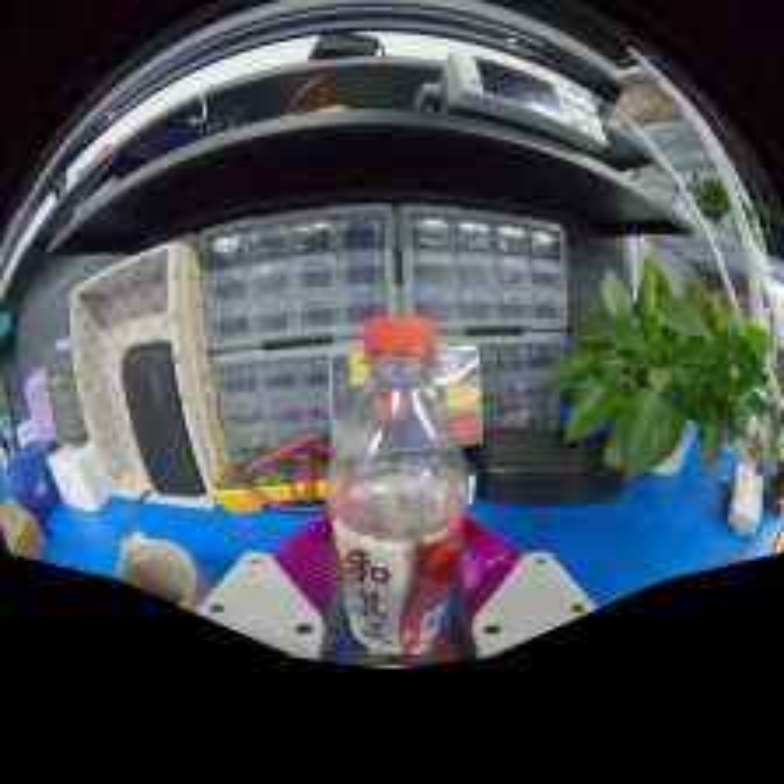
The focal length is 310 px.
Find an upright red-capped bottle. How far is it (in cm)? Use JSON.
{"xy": [397, 491], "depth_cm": 9.3}
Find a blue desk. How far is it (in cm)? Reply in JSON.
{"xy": [614, 533], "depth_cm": 25.3}
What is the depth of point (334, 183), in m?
0.403
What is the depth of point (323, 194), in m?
0.454
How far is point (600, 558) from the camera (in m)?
0.227
